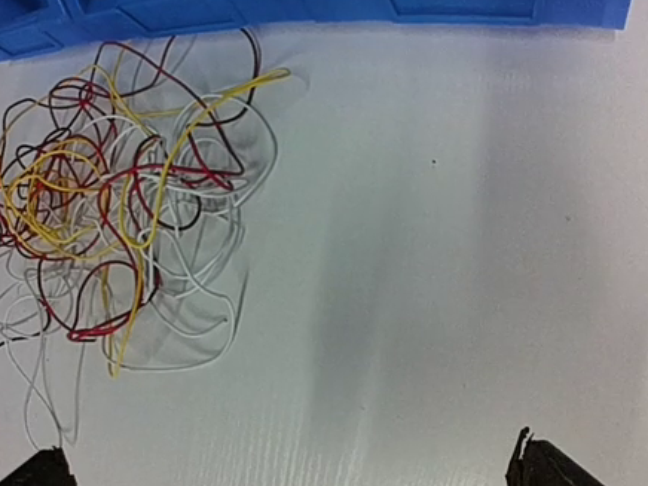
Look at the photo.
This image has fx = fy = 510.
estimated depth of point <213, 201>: 26.9 cm
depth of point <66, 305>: 28.9 cm
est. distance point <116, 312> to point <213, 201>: 8.6 cm
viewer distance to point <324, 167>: 25.1 cm
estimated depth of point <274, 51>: 27.8 cm
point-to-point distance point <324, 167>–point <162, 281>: 10.7 cm
